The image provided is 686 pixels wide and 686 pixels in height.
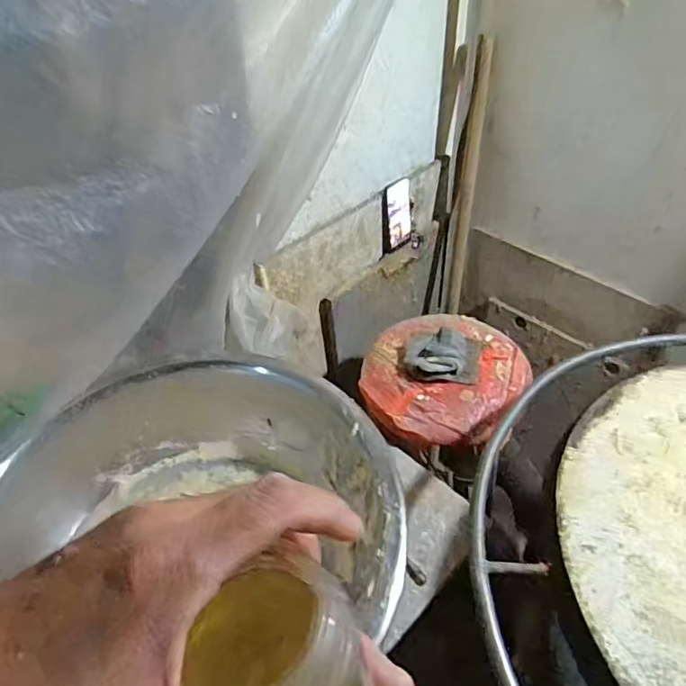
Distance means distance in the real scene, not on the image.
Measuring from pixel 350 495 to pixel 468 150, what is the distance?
2.716 ft

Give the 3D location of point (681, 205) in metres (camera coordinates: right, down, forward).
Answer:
(0.643, -0.260, 1.013)

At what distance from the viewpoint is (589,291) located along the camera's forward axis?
123.2cm

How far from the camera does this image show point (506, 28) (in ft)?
3.513

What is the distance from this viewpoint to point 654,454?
0.707 metres

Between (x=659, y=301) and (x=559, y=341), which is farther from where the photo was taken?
(x=559, y=341)

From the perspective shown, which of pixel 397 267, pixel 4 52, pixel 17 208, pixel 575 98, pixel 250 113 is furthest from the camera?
pixel 397 267

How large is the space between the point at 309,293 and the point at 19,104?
62.7cm

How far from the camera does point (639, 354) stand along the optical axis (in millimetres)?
1183

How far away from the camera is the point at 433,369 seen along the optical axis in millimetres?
960

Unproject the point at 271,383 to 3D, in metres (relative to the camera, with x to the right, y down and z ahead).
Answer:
(-0.125, 0.072, 0.935)

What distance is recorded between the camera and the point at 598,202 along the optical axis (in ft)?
3.715

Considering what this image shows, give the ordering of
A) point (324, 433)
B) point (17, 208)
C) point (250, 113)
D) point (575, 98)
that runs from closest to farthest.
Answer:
1. point (17, 208)
2. point (250, 113)
3. point (324, 433)
4. point (575, 98)

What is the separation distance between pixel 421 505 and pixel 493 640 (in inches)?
12.99

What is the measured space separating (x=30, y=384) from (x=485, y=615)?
0.688m

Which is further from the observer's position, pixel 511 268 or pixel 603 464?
pixel 511 268

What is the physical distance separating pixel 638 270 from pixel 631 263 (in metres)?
0.021

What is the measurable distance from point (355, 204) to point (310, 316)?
0.255 meters

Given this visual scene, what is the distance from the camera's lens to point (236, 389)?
3.108 ft

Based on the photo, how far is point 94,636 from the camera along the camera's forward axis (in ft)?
0.494

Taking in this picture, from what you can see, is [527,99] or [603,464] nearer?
[603,464]

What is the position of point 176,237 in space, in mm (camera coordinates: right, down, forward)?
(-253, -160, 810)

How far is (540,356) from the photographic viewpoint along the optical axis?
135.2cm
